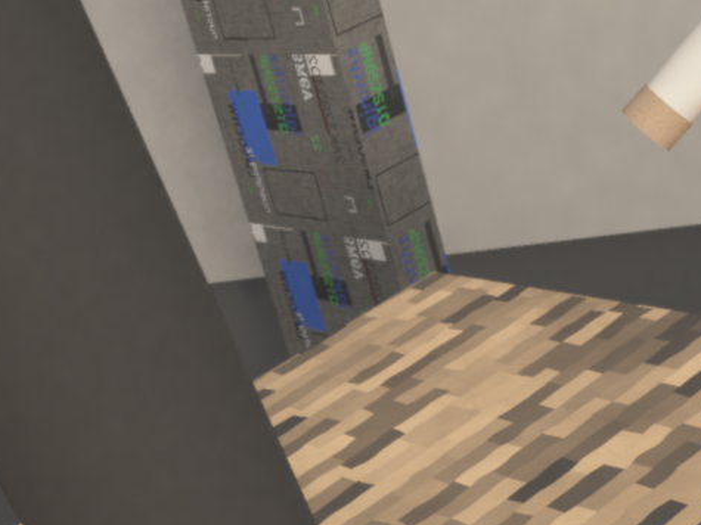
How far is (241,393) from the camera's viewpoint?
0.42 meters

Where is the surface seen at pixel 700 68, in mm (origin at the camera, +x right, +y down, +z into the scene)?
(163, -91, 734)

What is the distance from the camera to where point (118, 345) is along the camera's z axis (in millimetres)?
389

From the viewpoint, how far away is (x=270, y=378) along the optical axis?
1138 millimetres

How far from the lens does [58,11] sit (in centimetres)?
37.3

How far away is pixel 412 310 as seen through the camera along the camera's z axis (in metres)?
1.19

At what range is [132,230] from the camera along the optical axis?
0.39 m

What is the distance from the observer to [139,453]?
0.40 m

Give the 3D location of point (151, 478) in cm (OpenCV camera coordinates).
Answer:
(-5.3, 5.7, 40.4)

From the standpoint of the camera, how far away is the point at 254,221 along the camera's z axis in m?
2.10

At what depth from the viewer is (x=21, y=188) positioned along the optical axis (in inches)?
14.48
